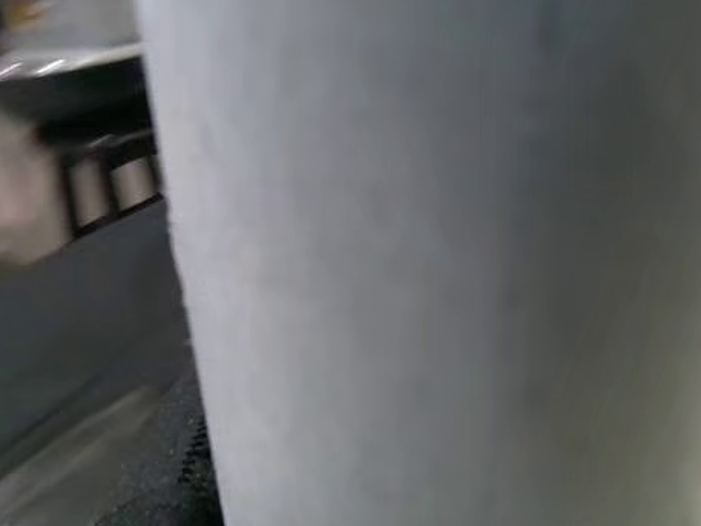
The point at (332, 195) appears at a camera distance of 4.9 centimeters.
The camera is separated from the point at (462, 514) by 5.7 centimeters.
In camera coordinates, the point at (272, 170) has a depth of 5.0 centimeters.
